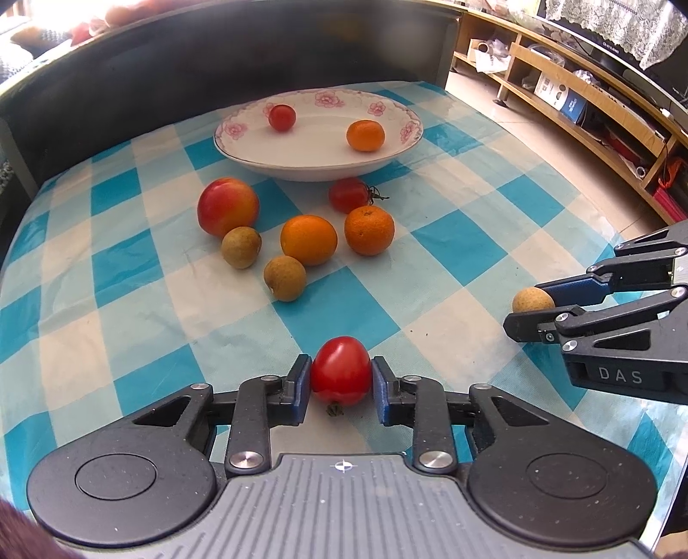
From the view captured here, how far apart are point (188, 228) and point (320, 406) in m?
0.16

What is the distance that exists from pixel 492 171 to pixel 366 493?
310mm

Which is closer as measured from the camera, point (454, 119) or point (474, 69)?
point (454, 119)

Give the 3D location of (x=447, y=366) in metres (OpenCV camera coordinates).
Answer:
(0.057, 0.042, 0.172)

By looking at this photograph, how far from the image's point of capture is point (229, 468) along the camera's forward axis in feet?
0.19

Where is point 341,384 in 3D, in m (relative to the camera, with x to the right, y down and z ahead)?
(-0.002, 0.040, 0.135)

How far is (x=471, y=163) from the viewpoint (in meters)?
0.28

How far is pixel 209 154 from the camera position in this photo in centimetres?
27.6

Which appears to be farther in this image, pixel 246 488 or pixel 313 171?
pixel 313 171

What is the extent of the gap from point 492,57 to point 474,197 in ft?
4.24

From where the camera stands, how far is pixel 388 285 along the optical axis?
0.20 meters

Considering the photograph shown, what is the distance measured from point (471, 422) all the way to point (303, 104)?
0.33 m

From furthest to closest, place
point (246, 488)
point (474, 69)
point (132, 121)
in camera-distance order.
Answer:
1. point (474, 69)
2. point (132, 121)
3. point (246, 488)

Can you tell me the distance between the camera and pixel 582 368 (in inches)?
4.20

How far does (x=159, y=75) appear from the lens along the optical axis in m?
0.25

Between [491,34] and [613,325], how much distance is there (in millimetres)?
1690

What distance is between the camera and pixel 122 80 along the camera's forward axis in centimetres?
22.8

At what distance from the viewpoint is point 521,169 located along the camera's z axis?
285 millimetres

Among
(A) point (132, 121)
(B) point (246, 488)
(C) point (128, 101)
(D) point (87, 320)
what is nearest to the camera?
(B) point (246, 488)

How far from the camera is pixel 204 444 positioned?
0.08m

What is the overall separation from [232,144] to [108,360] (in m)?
0.20

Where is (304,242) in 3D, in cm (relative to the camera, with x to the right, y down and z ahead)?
(-2.4, -2.9, 18.7)

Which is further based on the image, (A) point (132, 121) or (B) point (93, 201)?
(A) point (132, 121)
